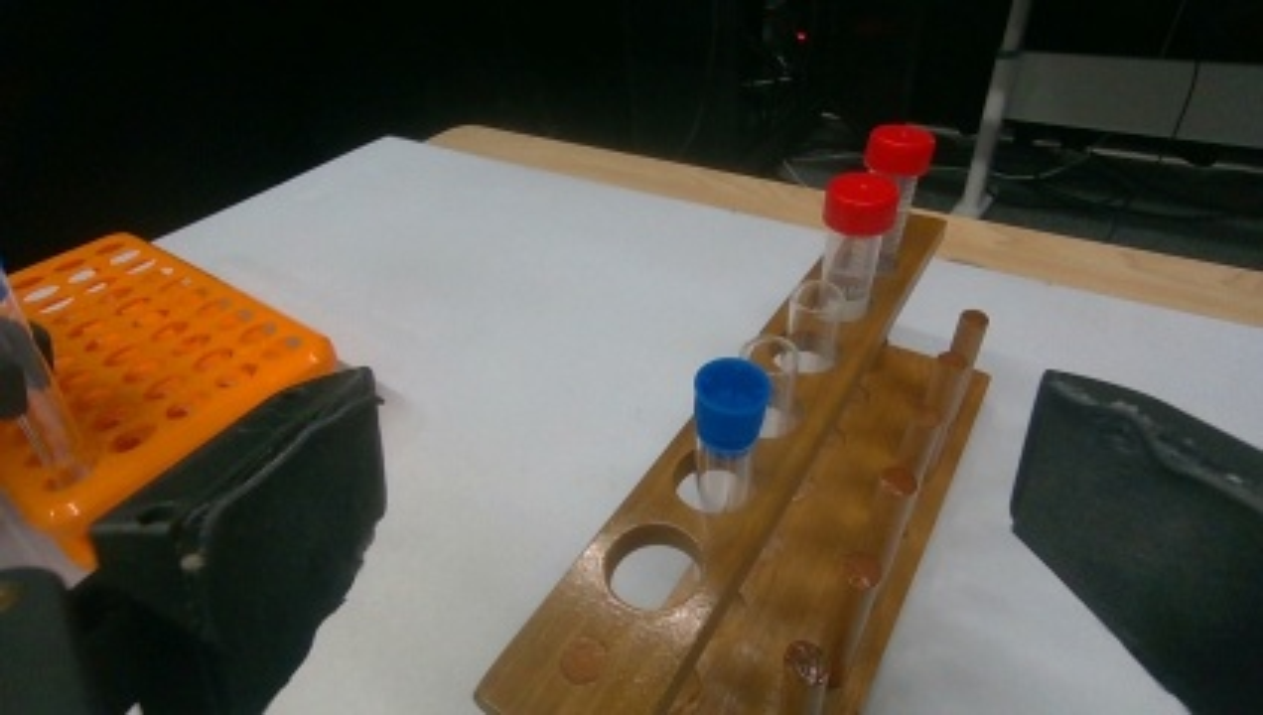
closest between the blue cap at pixel (731,382) and the orange rack at pixel (177,350)	The blue cap.
the blue cap at pixel (731,382) maximum length	2cm.
the wooden rack at pixel (772,618) camera range	21cm.
